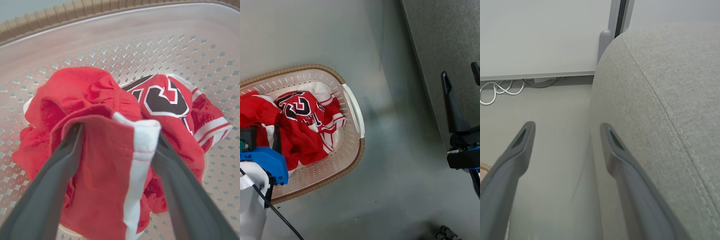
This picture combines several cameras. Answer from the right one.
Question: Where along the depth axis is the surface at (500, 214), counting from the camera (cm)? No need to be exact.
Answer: 6

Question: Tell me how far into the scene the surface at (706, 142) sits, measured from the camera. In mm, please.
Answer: 135

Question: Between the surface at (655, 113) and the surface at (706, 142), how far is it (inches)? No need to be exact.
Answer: 2

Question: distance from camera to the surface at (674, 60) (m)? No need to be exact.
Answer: 0.21

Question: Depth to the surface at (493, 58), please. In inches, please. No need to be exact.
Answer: 21

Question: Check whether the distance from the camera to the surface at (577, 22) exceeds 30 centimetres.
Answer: yes

